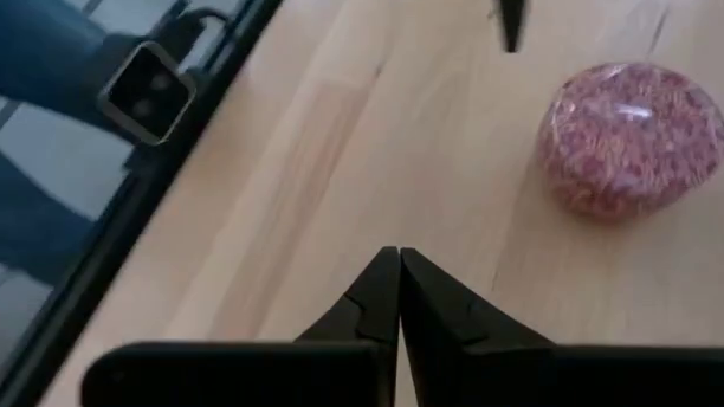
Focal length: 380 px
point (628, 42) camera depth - 0.203 meters
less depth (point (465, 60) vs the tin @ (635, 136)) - The tin @ (635, 136)
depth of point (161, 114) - 0.216 meters
